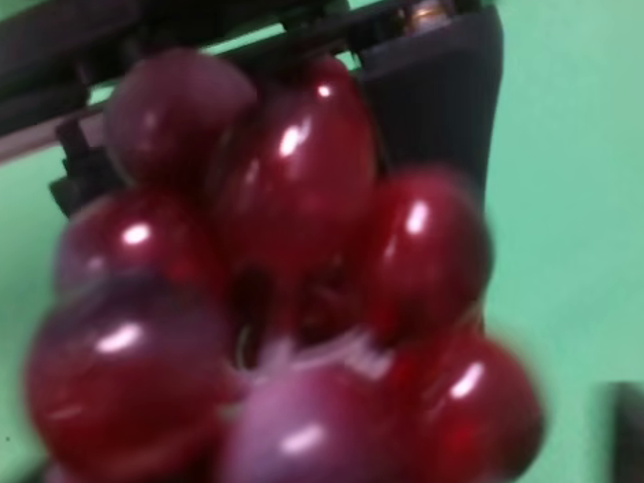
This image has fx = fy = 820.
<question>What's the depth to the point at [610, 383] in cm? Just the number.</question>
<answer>33.3</answer>
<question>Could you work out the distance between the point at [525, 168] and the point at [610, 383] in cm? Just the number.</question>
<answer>9.5</answer>
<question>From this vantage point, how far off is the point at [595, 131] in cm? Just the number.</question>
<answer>35.7</answer>
